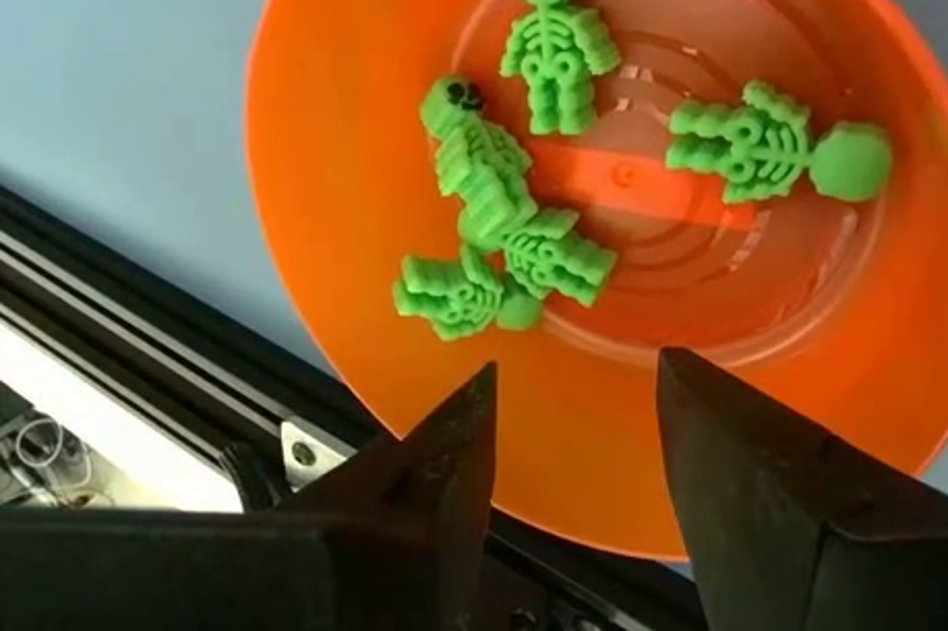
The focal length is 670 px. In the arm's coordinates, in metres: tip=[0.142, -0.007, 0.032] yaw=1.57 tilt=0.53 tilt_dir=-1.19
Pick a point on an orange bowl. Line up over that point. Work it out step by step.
Orange bowl: pixel (907, 319)
Where the gripper would land: (643, 266)
Offset right in the picture ≈ 0.046 m
Offset up in the picture ≈ 0.013 m, after correcting for the viewing angle (in raw pixels, the point is below the landing spot)
Picture right, in the arm's axes = (cos(yaw), sin(yaw)) = (cos(1.57), sin(1.57)) = (0.001, 1.000)
Picture up, in the arm's axes = (-sin(yaw), cos(yaw)) = (-1.000, 0.001)
Move = offset right · picture right + offset up · picture up = 0.046 · (0.001, 1.000) + 0.013 · (-1.000, 0.001) = (-0.013, 0.046) m
New position = tip + move = (0.142, -0.007) + (-0.013, 0.046) = (0.129, 0.039) m
Distance to move = √((-0.013)² + 0.046²) = 0.048 m
Lined up already (within 0.02 m)? 0.048 ≥ 0.02, so no
